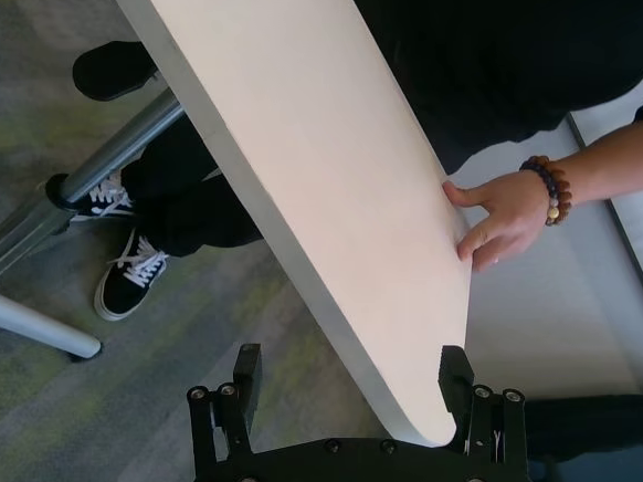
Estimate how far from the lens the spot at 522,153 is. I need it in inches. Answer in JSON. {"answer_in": 48.3}
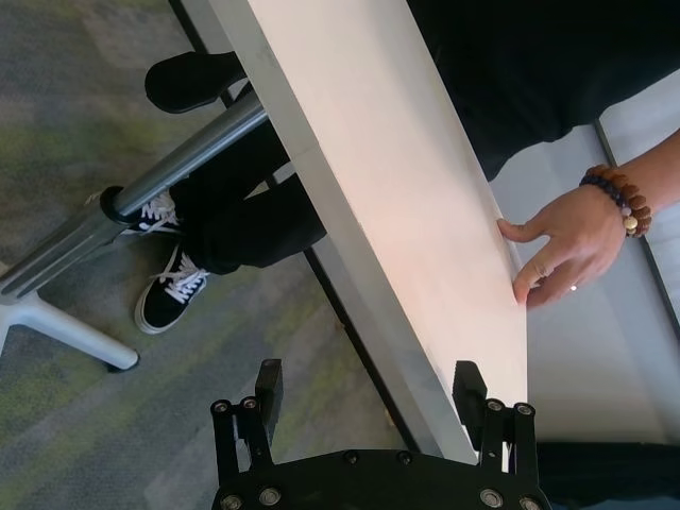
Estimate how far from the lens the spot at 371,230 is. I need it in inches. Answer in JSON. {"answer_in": 7.2}
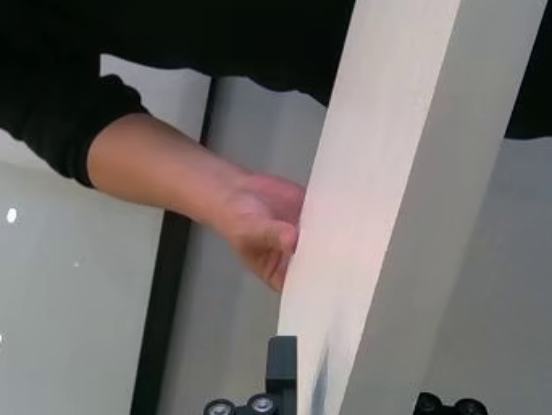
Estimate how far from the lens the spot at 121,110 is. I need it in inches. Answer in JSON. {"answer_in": 24.7}
